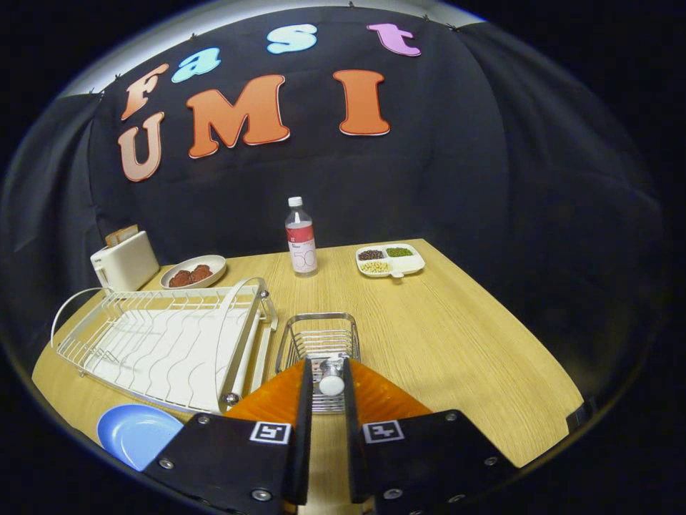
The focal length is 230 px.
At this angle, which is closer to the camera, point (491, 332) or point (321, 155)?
point (491, 332)

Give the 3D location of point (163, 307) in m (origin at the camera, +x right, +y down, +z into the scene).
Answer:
(-0.387, 0.121, 0.390)

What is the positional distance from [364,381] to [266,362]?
0.21 meters

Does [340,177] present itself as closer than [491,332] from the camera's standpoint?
No

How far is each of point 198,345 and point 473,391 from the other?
38.4 cm

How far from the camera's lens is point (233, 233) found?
71.8 cm

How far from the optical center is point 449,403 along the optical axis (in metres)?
0.19

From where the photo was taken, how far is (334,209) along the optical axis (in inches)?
27.49

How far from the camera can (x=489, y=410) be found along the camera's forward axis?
16.1 centimetres

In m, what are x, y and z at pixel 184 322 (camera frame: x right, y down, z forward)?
(-0.281, 0.131, 0.334)

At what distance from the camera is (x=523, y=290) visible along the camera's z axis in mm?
659

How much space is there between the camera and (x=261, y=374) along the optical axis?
237mm

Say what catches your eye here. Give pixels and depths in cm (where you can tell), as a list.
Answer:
- spoon (331, 384)
- basket (319, 334)
- bottle (301, 239): 48.0 cm

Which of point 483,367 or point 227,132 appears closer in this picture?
point 483,367

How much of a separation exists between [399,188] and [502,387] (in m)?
0.64

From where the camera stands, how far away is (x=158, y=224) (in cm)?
68.7

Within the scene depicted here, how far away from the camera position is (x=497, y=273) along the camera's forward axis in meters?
0.72

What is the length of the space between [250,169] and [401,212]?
0.49 meters
